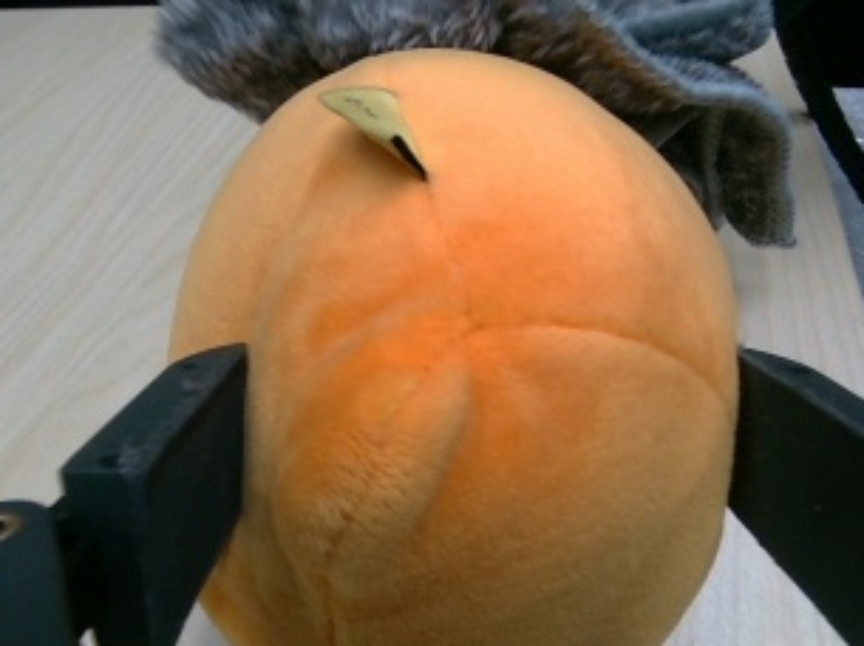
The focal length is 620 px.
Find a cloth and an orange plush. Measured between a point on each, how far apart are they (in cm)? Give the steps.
Cloth: at (641, 52), depth ≈ 13.2 cm
Orange plush: at (480, 313), depth ≈ 7.2 cm
Difference in the image plane ≈ 7.1 cm
Depth difference = 13.2 - 7.2 = 6.0 cm
Straight-line distance = sqrt(difference in the image plane^2 + depth difference^2) = sqrt(7.1^2 + 6.0^2) = 9.3 cm
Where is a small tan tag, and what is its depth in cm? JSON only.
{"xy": [366, 106], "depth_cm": 7.8}
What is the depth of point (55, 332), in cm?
23.0
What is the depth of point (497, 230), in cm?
7.4
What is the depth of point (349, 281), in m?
0.076
